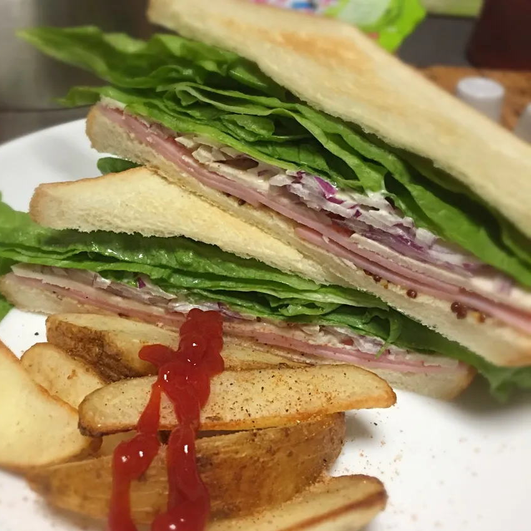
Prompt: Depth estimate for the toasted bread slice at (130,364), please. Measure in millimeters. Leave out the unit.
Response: 239

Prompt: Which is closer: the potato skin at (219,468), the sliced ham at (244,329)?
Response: potato skin

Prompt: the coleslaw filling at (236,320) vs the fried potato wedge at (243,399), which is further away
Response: coleslaw filling

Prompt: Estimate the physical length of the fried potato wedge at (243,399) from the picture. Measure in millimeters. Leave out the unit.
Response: 80

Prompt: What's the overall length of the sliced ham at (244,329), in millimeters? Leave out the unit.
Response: 148

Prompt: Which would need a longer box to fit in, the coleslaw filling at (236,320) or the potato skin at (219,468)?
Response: coleslaw filling

